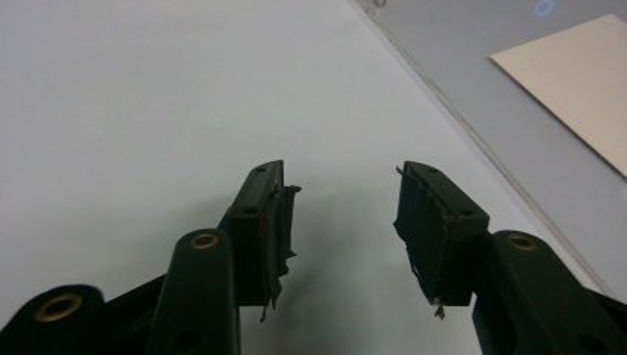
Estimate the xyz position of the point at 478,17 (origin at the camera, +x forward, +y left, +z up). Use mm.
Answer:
(233, -121, 118)

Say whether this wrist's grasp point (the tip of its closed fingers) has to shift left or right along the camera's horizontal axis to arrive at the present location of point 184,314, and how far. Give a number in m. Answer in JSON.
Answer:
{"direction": "left", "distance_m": 0.031}

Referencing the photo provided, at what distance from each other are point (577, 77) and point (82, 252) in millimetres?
285

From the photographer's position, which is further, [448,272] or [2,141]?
[2,141]

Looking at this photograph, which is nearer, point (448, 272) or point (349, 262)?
point (448, 272)

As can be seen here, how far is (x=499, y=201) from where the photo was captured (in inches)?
5.89

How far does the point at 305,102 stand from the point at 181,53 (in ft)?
0.26

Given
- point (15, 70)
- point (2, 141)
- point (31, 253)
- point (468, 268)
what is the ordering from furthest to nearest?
point (15, 70)
point (2, 141)
point (31, 253)
point (468, 268)

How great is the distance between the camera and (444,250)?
0.240 feet

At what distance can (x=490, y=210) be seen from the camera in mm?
146

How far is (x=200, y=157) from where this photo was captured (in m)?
0.15

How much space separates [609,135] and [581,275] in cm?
9.5

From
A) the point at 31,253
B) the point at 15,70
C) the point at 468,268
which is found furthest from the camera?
the point at 15,70

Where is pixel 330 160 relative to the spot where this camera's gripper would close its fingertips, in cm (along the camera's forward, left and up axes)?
(4.2, 0.2, 1.0)

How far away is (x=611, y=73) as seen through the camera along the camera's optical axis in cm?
21.0

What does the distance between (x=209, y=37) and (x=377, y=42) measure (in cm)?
10.5

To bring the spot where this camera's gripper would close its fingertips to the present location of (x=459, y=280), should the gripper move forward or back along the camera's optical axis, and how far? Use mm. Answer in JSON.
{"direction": "back", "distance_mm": 37}

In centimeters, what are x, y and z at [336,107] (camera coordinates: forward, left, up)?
(17.2, -1.2, 3.8)

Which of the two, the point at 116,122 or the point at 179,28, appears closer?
the point at 116,122

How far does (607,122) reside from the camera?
0.18 m

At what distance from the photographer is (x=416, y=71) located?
0.19 m

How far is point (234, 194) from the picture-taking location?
0.13 metres

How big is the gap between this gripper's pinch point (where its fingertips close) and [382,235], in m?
0.04

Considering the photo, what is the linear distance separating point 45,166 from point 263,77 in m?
0.11

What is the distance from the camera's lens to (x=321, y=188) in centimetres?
14.5

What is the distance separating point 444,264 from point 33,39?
0.24 metres

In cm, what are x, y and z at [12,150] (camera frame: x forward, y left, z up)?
(14.2, 13.4, 1.2)
